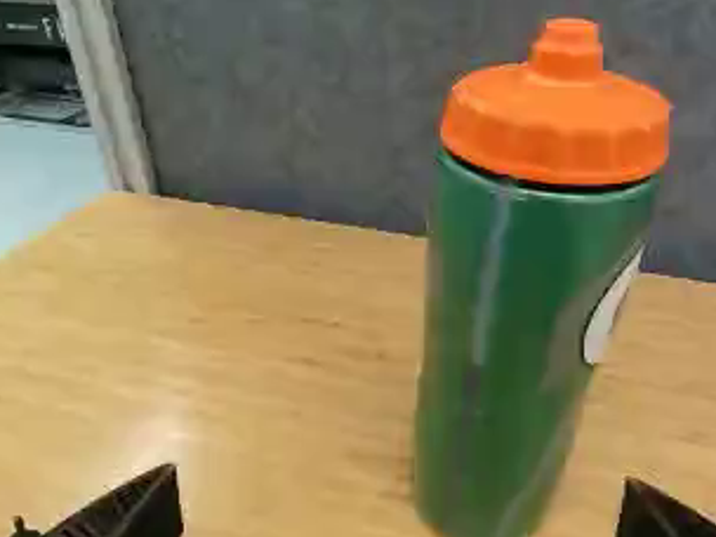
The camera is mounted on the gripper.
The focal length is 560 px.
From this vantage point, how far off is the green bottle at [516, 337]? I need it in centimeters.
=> Somewhere near 18.5 centimeters.
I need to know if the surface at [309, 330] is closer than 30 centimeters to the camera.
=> no
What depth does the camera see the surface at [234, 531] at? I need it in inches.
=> 10.5 inches or so.
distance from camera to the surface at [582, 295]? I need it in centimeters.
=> 17.4 centimeters or so.
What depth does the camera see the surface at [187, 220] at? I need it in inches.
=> Its depth is about 21.7 inches.
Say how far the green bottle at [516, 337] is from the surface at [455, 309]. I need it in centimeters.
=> approx 2.3 centimeters
